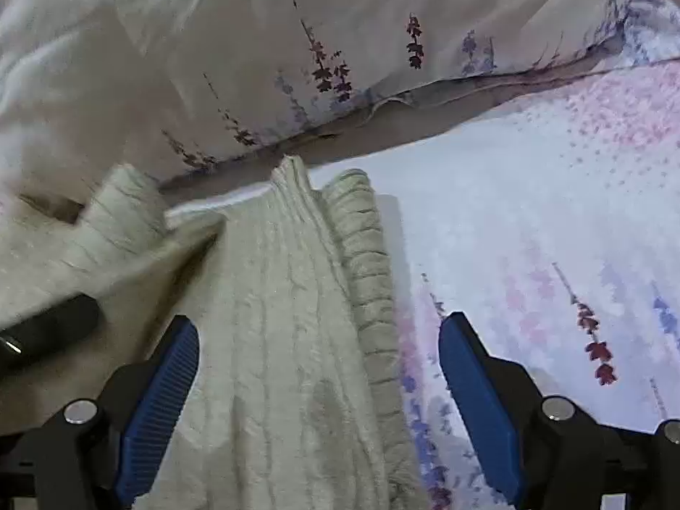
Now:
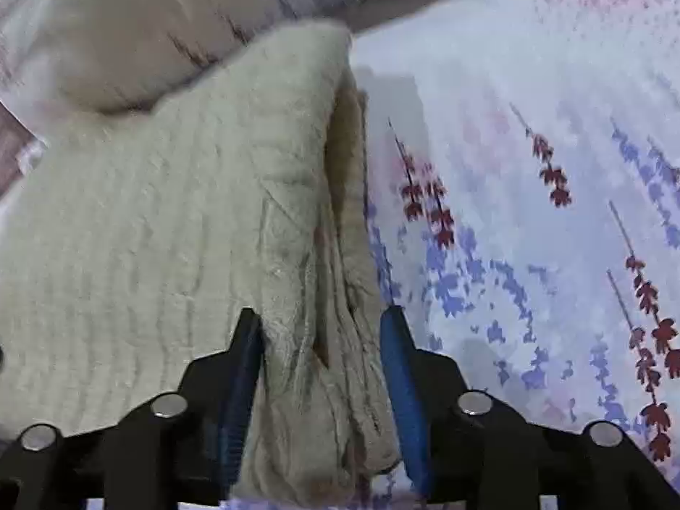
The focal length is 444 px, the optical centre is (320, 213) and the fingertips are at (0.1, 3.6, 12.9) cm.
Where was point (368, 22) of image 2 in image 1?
[391, 142]
